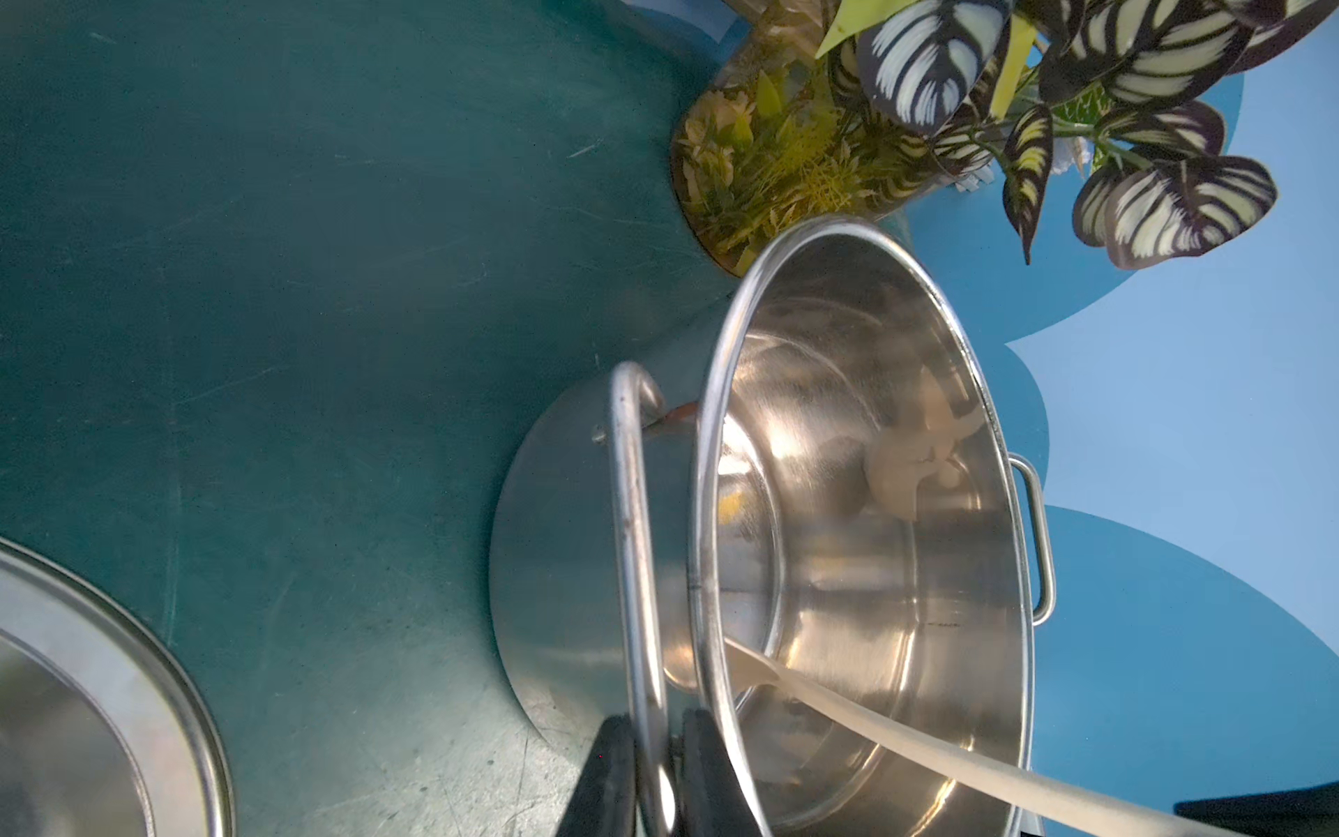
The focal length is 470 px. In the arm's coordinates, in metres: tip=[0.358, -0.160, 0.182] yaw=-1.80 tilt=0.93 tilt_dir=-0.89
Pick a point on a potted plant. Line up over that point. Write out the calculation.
Potted plant: at (796, 144)
Spot straight below the gripper: (664, 704)
Gap right in the picture ≈ 0.168 m
Gap up in the picture ≈ 0.271 m
Picture right, in the arm's axes = (cos(yaw), sin(yaw)) = (cos(-1.80), sin(-1.80)) = (-0.227, -0.974)
Picture up, in the arm's axes = (-sin(yaw), cos(yaw)) = (0.974, -0.227)
Move = gap right · picture right + gap up · picture up = 0.168 · (-0.227, -0.974) + 0.271 · (0.974, -0.227) = (0.226, -0.225) m
Target = tip + move = (0.358, -0.160) + (0.226, -0.225) = (0.584, -0.385) m
Length of the move = √(0.226² + (-0.225)²) = 0.319 m
Lined up already (within 0.02 m)? 0.319 ≥ 0.02, so no
